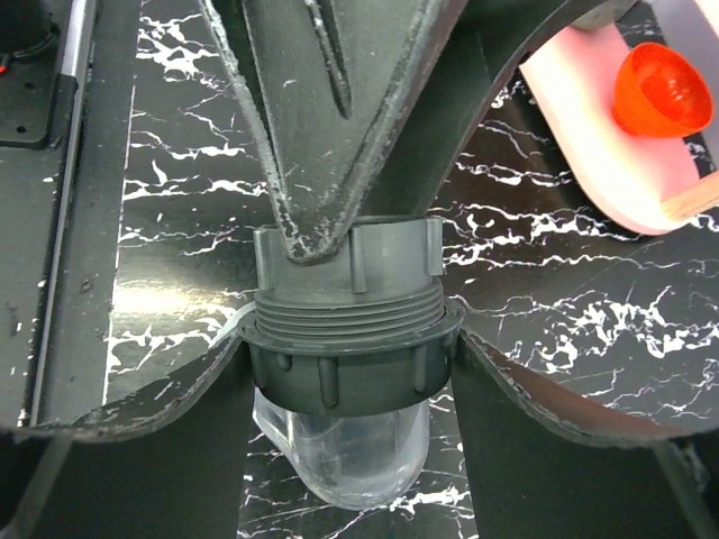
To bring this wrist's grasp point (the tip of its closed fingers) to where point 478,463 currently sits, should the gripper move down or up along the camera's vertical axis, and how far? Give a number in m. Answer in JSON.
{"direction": "down", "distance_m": 0.028}

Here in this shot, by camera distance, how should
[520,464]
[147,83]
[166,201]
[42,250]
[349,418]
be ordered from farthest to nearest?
[147,83]
[166,201]
[42,250]
[349,418]
[520,464]

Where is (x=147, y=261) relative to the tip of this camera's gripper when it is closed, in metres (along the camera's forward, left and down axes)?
(0.174, 0.158, -0.029)

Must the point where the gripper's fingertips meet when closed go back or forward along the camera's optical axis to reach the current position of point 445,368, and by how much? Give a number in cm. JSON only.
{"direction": "back", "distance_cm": 2.5}

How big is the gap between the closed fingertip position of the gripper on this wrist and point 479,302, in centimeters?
27.0

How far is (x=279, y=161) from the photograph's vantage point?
0.332 feet

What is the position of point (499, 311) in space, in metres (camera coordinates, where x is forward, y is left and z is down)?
(0.401, -0.123, 0.034)

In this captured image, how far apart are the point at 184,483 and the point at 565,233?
456 mm

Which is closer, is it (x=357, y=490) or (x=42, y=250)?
(x=357, y=490)

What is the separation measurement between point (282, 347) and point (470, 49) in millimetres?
109

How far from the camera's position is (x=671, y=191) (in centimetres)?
48.7

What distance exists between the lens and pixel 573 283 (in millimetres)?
439

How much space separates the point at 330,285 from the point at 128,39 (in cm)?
39.4

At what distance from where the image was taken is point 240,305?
1.089 ft

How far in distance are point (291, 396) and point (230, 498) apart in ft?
0.094

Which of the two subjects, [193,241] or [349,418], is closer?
[349,418]

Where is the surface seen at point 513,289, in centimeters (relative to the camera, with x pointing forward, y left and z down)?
(41.4, -14.1, 1.4)

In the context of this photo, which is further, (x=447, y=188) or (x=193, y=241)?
(x=447, y=188)

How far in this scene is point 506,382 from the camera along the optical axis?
0.095m

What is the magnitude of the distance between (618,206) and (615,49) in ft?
0.761

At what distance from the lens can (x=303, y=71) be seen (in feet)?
0.313

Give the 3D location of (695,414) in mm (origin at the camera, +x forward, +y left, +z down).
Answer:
(431, -329, 139)

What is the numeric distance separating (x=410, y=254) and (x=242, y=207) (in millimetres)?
271

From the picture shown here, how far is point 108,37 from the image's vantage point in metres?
0.377

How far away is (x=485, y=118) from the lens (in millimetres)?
479

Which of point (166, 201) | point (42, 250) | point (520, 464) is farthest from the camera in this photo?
point (166, 201)

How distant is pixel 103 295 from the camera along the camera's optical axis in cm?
31.1
